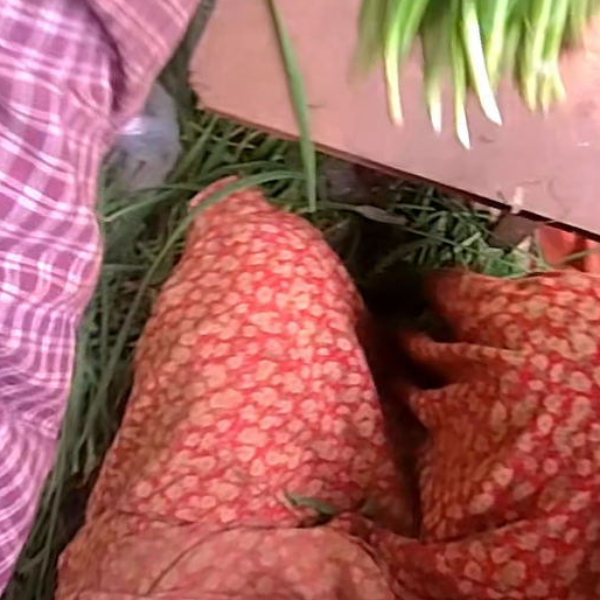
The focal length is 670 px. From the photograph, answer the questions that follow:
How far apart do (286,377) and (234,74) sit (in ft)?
0.67

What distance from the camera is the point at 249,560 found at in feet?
1.37

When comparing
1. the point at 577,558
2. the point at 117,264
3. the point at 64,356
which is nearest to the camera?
the point at 64,356

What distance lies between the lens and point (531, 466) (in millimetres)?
343

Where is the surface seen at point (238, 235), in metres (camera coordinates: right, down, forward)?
(-0.041, -0.046, 0.474)

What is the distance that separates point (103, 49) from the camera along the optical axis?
22.8cm

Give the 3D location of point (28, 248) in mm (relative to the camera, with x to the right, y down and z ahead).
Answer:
(-87, -18, 227)

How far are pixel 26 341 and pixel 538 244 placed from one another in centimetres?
66.5

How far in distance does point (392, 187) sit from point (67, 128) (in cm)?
61.1

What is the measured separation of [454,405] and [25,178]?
28.4 centimetres

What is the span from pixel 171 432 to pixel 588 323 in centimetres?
26.7

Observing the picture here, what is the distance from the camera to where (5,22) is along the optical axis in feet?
0.64

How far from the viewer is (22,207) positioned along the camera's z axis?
213 mm

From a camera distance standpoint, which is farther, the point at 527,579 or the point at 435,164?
the point at 435,164

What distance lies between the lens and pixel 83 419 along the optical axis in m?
0.61

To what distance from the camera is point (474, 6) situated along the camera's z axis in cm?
21.5

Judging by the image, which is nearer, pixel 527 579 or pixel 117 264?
pixel 527 579

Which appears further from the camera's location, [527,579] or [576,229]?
[576,229]

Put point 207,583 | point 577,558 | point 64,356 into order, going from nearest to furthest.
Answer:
point 64,356 → point 577,558 → point 207,583

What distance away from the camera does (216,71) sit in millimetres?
449

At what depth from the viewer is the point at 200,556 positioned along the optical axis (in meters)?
0.42

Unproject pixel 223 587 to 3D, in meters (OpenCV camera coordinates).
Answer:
(-0.043, 0.166, 0.418)

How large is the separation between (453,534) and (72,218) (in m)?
0.27
